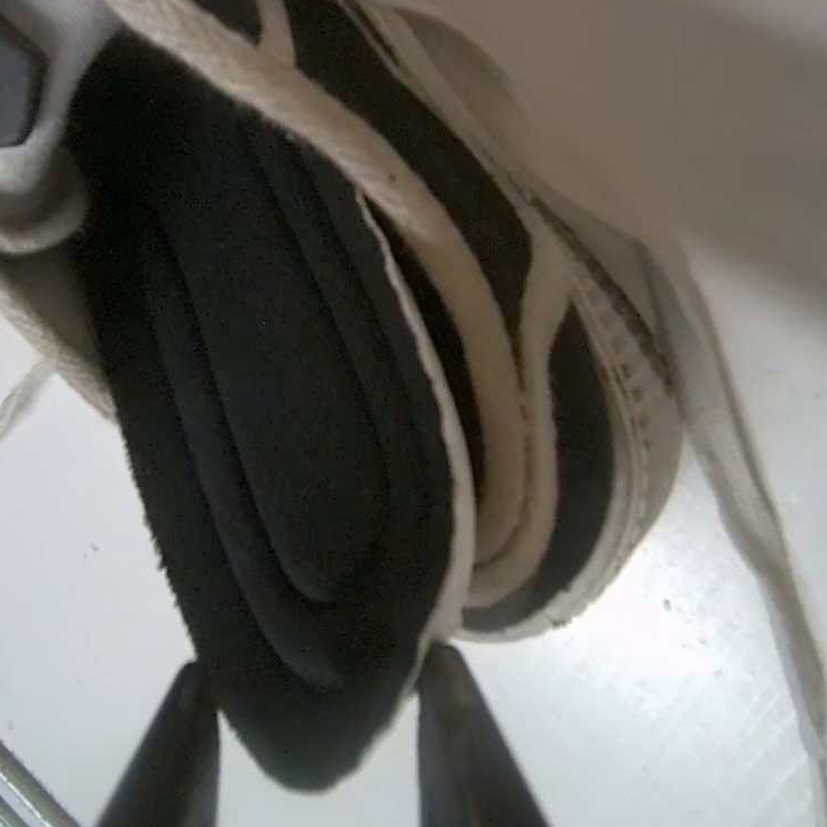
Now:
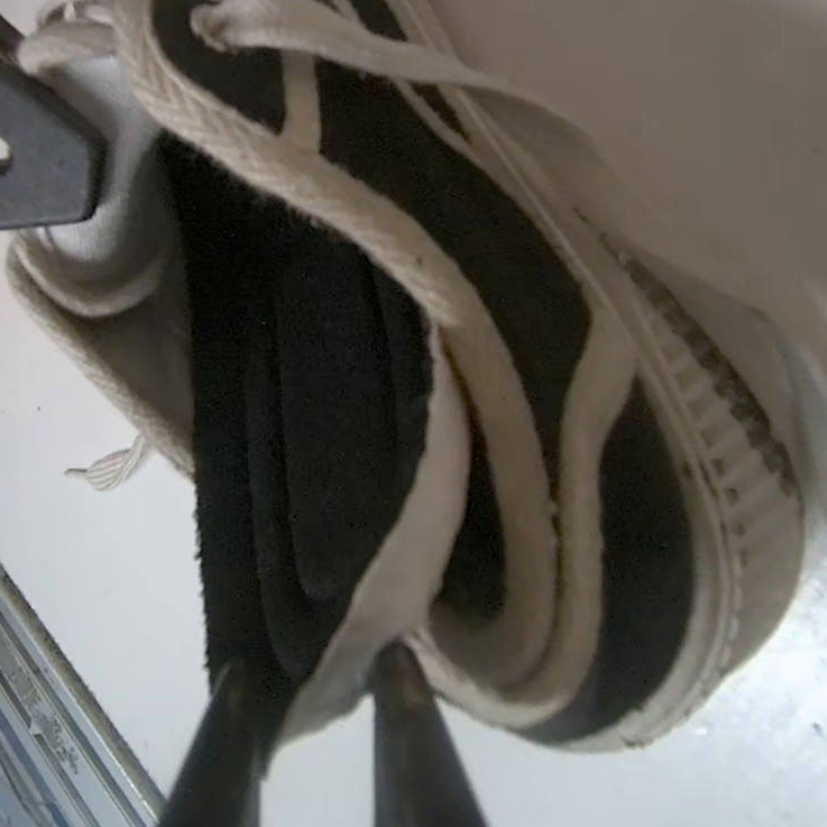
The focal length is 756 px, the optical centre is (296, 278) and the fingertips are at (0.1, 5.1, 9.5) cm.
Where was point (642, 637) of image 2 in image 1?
[575, 519]
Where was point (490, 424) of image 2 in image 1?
[466, 326]
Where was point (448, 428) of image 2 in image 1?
[419, 330]
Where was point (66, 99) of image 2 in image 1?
out of view
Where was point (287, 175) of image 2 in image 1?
[267, 87]
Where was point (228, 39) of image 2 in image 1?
out of view
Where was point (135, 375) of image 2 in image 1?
[58, 319]
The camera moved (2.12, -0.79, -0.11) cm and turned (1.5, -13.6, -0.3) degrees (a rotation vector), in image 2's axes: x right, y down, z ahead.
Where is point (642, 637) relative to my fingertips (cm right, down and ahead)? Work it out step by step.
Match in image 1: (575, 519)
Lens distortion: small
Without the rotation = (575, 519) rotated by (-1.5, 13.6, 0.3) degrees = (806, 576)
Disparity in x = 806 - 642 = 164 px
Pixels from centre = 806 - 296 = 510 px
Depth = (focal length * move right - pixels from centre * move ahead) / disparity = (756 * 2.12 - 510 * (-0.11)) / 164 = (1602.72 - (-56.1)) / 164 = 1658.82 / 164 = 10.1 cm
Right of the camera: about 4.6 cm
Down from the camera: about 4.5 cm
From the fingertips = (right, down, depth) - fingertips = (4.6, 4.5, 10.1) - (0.1, 5.1, 9.5) = (4.5, -0.6, 0.6) cm
Would closing now pinch that exact spot? maybe
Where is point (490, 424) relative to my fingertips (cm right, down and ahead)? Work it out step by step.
Match in image 1: (466, 326)
Lens distortion: small
Without the rotation = (466, 326) rotated by (-1.5, 13.6, 0.3) degrees = (669, 353)
Disparity in x = 669 - 490 = 179 px
Pixels from centre = 669 - 296 = 373 px
Depth = (focal length * move right - pixels from centre * move ahead) / disparity = (756 * 2.12 - 373 * (-0.11)) / 179 = (1602.72 - (-41.03)) / 179 = 1643.75 / 179 = 9.2 cm
Right of the camera = (x - centre x) * depth / focal length = (490 - 296) * 9.2 / 756 = 2.4 cm
Down from the camera = (y - centre y) * depth / focal length = (424 - 278) * 9.2 / 756 = 1.8 cm
From the fingertips = (right, down, depth) - fingertips = (2.4, 1.8, 9.2) - (0.1, 5.1, 9.5) = (2.3, -3.3, -0.3) cm
Would closing now pinch that exact spot? no
